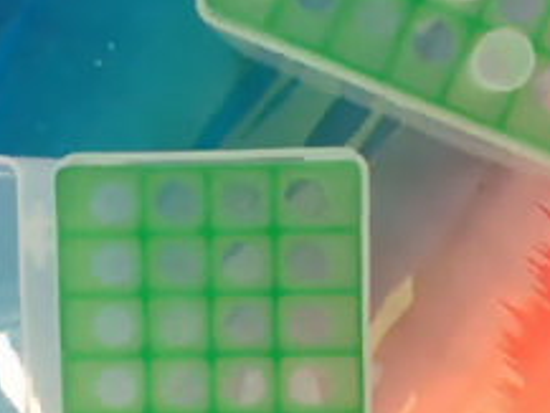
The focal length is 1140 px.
The range from the camera to the spot at [333, 366] is 12.3 inches.
From where the picture was taken, the plain light-green holder seen at [82, 328] is about 12.3 inches away.
In terms of distance to the camera, between the spot at [520, 11] and the spot at [500, 325] the larger belongs to the spot at [500, 325].
